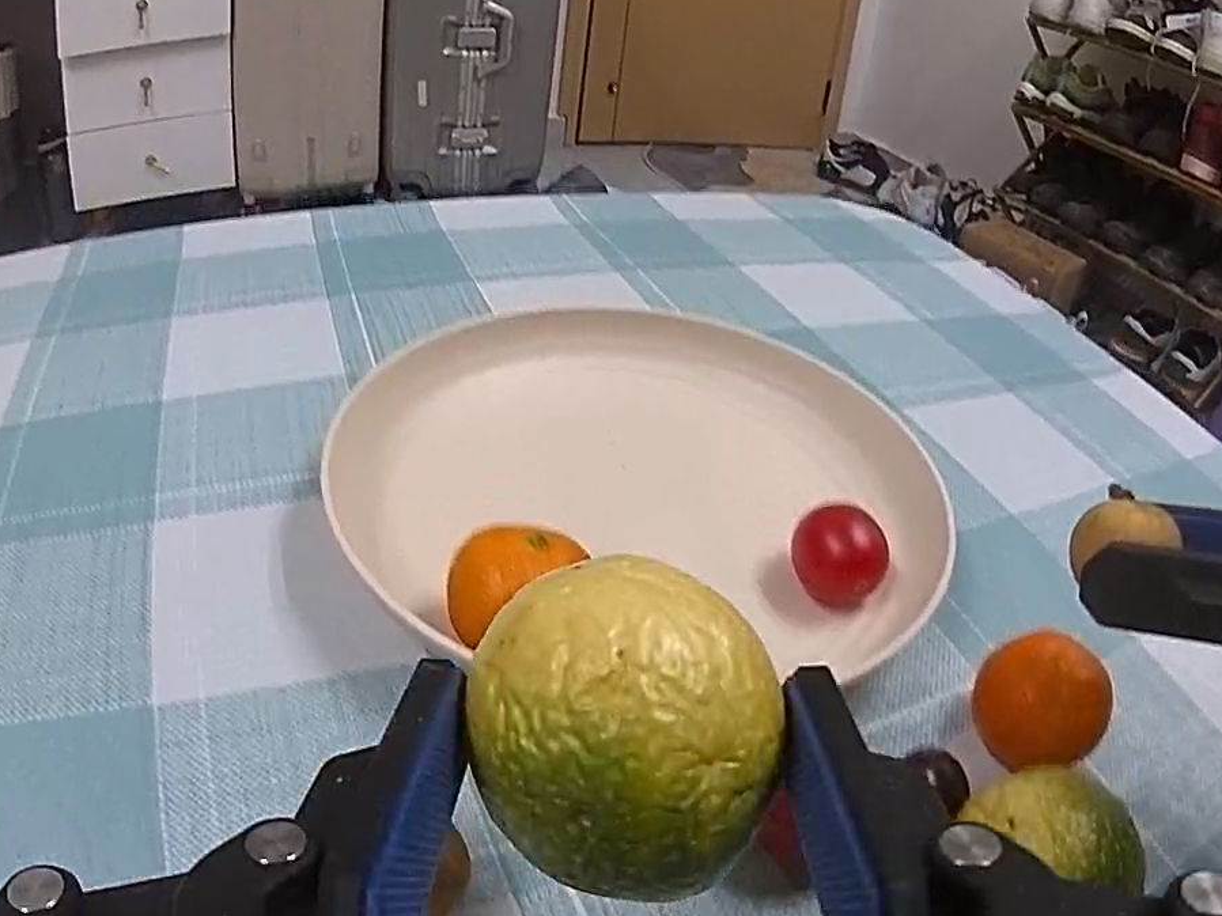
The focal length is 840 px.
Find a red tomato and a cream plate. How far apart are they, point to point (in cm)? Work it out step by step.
Red tomato: at (838, 549), depth ≈ 29.4 cm
Cream plate: at (680, 439), depth ≈ 37.8 cm
Difference in the image plane ≈ 6.7 cm
Depth difference = 37.8 - 29.4 = 8.4 cm
Total distance = √(difference in the image plane² + depth difference²) = √(6.7² + 8.4²) = 10.7 cm
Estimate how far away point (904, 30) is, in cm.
252.5
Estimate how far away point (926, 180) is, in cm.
242.0
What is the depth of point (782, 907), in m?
0.212
